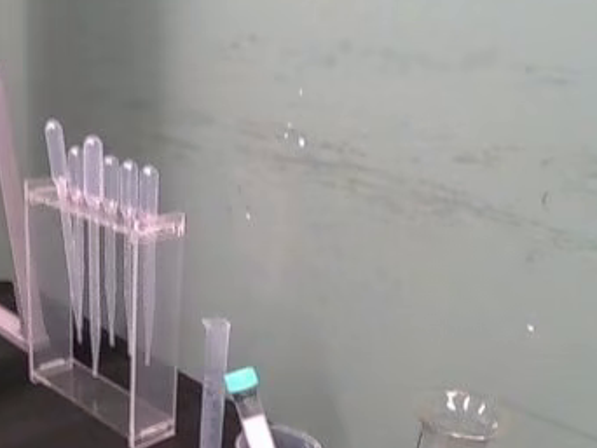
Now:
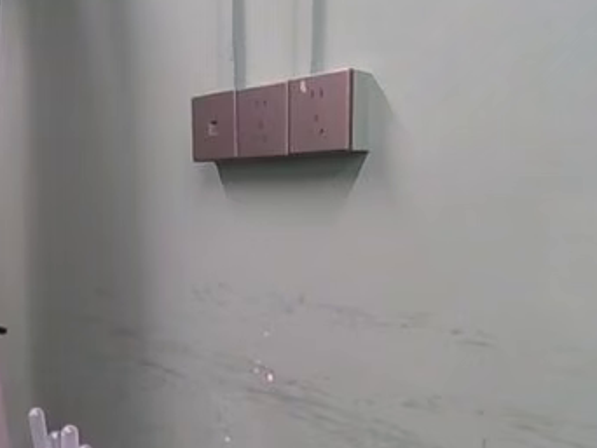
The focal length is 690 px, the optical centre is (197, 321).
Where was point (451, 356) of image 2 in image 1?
[519, 98]
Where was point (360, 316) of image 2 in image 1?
[415, 60]
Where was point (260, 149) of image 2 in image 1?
out of view
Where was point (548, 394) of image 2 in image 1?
out of view
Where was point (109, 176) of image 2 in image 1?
out of view
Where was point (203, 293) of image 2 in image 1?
[230, 50]
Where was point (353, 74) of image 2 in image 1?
out of view
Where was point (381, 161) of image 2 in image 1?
out of view
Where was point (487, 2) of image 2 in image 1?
out of view
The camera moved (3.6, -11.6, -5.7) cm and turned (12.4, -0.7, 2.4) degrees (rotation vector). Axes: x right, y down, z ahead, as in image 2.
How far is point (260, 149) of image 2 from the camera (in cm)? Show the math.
Same point in image 1: out of view, so can't triangulate
Estimated depth ≈ 83.9 cm
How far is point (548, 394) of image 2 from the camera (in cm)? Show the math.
Same point in image 1: out of view, so can't triangulate
Estimated depth ≈ 64.6 cm
